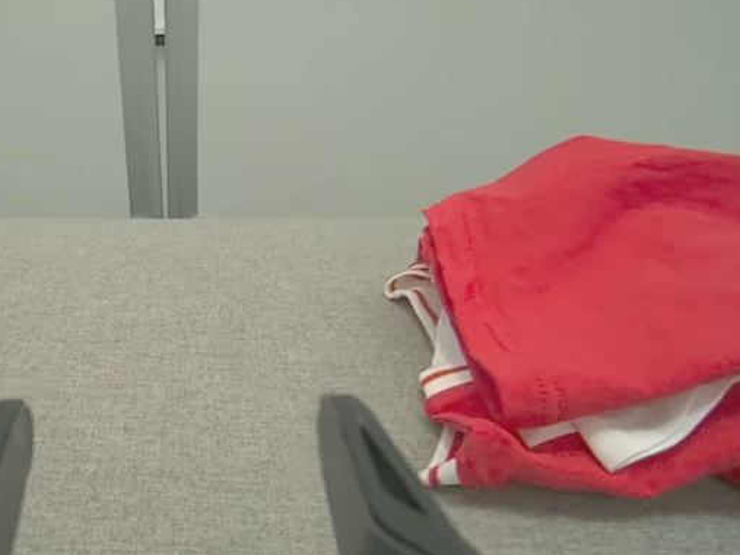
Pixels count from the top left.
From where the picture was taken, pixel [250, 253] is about 16.2 in away.
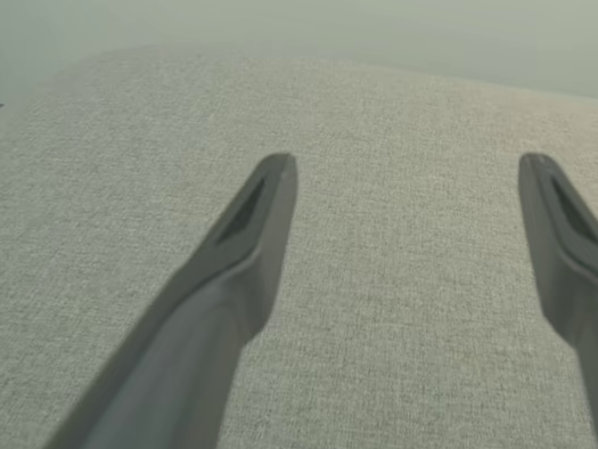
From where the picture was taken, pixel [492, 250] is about 11.3 in away.
